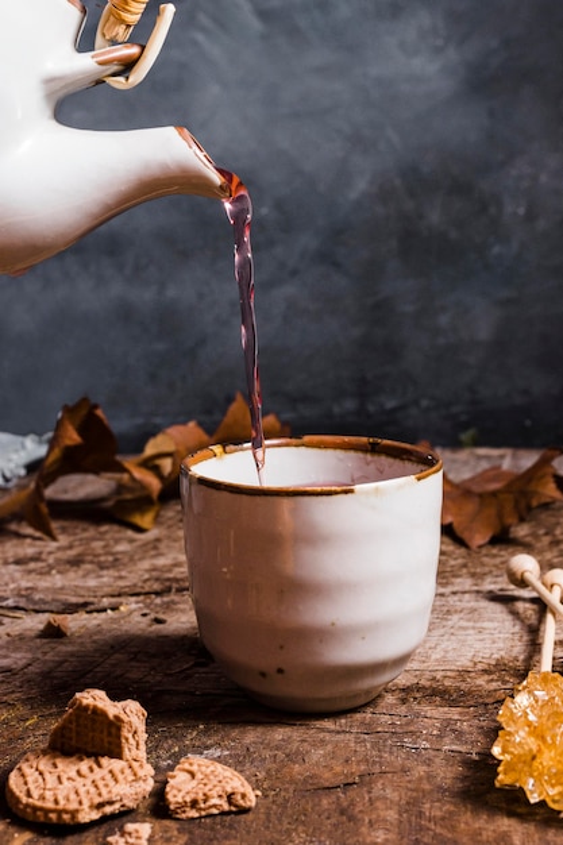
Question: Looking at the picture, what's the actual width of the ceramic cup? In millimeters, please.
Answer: 85 millimetres

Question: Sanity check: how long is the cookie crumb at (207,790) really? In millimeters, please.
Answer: 25 millimetres

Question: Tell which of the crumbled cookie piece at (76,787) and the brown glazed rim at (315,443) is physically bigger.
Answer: the brown glazed rim

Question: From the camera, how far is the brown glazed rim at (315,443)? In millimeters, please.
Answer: 576 millimetres

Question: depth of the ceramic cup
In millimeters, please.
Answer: 507 millimetres

